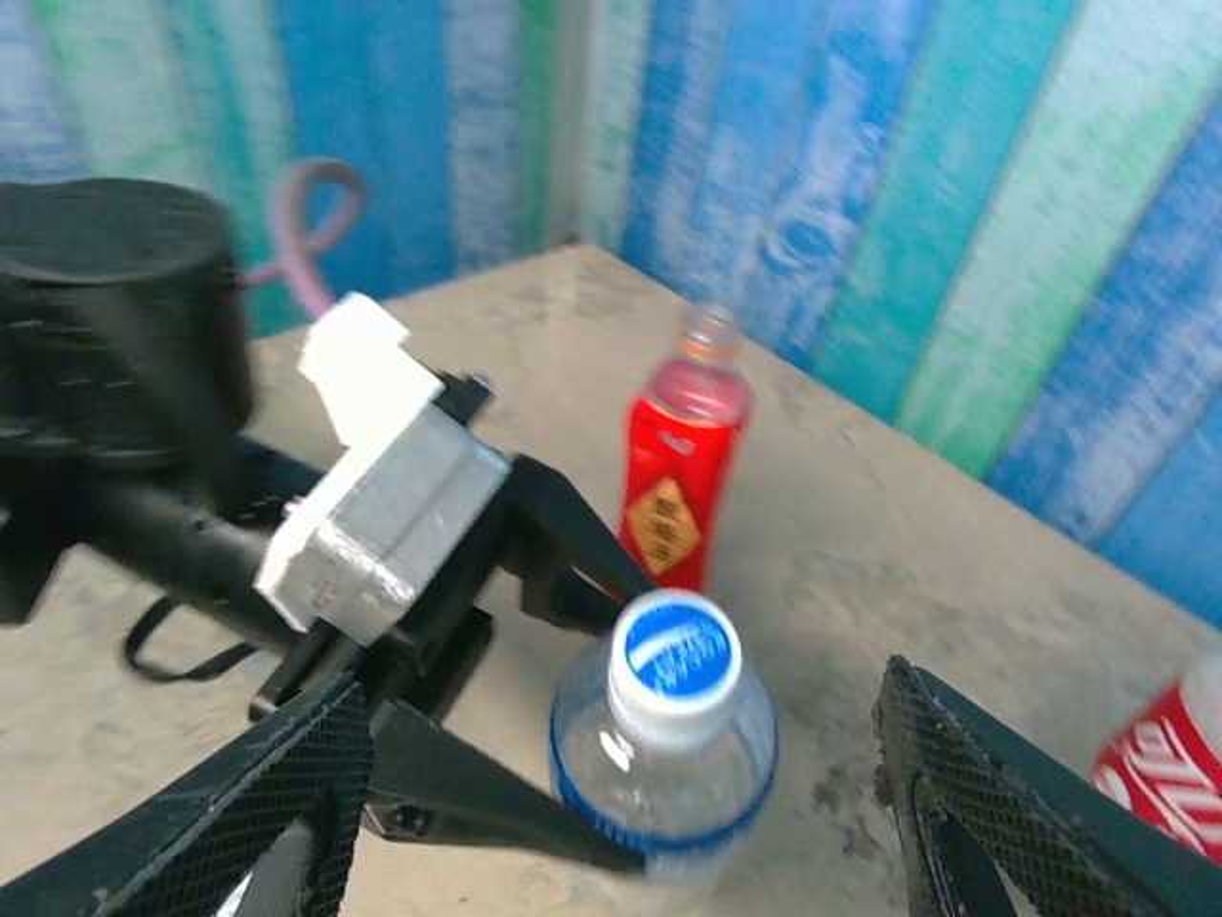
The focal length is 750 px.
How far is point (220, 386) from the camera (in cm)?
20.1
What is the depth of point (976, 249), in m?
0.576
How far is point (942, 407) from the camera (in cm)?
64.4
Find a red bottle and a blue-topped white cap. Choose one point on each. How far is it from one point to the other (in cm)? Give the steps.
Red bottle: pixel (690, 415), depth ≈ 36.6 cm
Blue-topped white cap: pixel (676, 650), depth ≈ 16.9 cm
Offset in the image plane ≈ 6.7 cm
Depth offset = 36.6 - 16.9 = 19.7 cm
Distance = sqrt(offset in the image plane^2 + depth offset^2) = sqrt(6.7^2 + 19.7^2) = 20.8 cm
